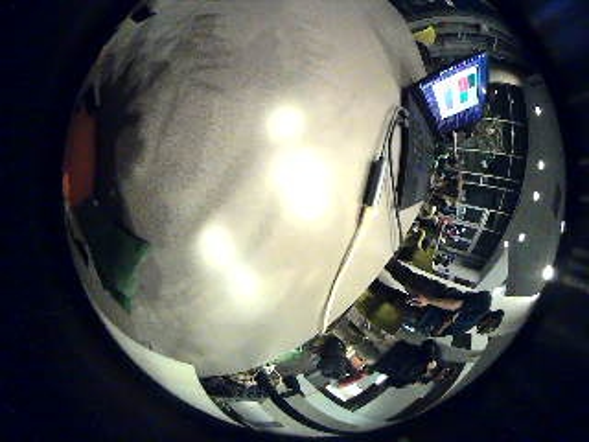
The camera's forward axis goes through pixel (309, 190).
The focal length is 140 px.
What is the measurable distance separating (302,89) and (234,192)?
0.326 ft

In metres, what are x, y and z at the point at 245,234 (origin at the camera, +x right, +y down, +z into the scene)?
(-0.050, 0.038, 0.094)

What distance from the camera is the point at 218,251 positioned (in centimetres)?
8.2

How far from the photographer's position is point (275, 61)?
8.4 cm

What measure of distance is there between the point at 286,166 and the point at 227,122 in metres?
0.053

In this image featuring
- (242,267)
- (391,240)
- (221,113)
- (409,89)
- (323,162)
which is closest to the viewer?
(221,113)

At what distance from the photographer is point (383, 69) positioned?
7.02 inches

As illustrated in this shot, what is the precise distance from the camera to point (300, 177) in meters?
0.116

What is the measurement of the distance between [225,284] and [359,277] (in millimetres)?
224

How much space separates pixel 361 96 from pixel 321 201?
5.44 inches

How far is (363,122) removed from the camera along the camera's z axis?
0.510ft

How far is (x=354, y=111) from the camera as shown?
0.144 m

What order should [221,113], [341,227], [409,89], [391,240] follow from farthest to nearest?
[391,240] → [409,89] → [341,227] → [221,113]

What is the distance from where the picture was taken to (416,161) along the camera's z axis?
0.265 metres

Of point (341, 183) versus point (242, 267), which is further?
point (341, 183)

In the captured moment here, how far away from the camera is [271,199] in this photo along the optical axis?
0.337ft

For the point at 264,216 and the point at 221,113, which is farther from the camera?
the point at 264,216

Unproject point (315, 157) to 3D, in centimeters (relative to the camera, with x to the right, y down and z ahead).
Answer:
(0.3, -2.4, 12.1)

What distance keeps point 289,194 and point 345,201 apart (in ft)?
0.234

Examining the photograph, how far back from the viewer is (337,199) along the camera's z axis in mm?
146

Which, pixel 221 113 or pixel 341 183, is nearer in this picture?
pixel 221 113

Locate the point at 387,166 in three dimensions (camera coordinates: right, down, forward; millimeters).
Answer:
(122, -29, 206)
